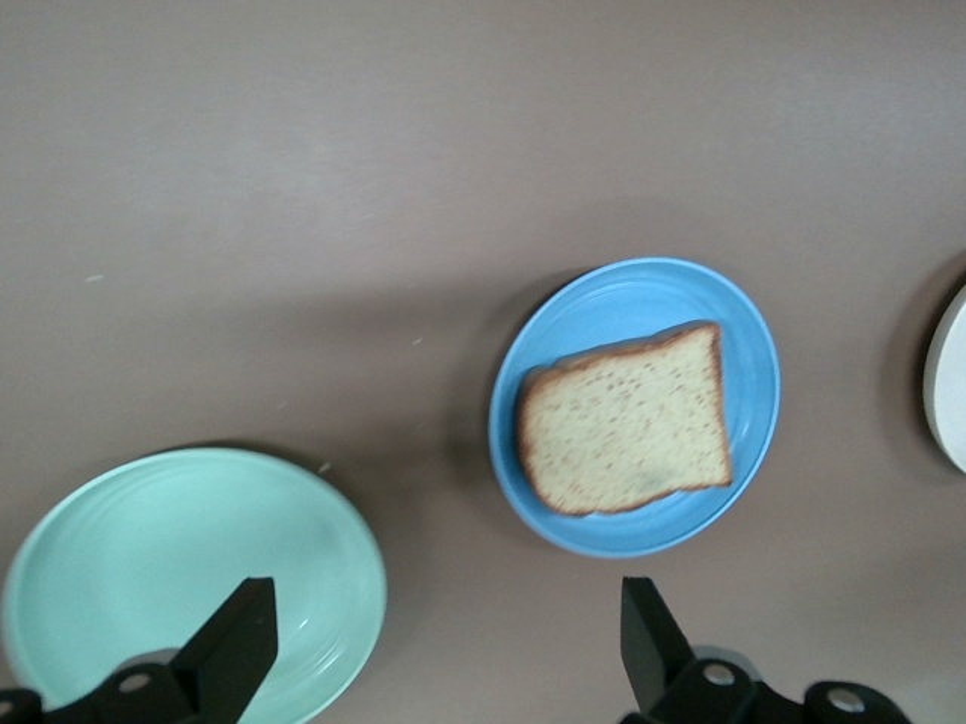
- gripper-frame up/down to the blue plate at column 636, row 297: 8.8 centimeters up
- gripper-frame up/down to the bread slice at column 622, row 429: 0.6 centimeters up
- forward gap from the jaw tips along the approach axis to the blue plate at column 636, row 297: 21.2 centimeters
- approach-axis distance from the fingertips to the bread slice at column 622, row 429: 20.8 centimeters
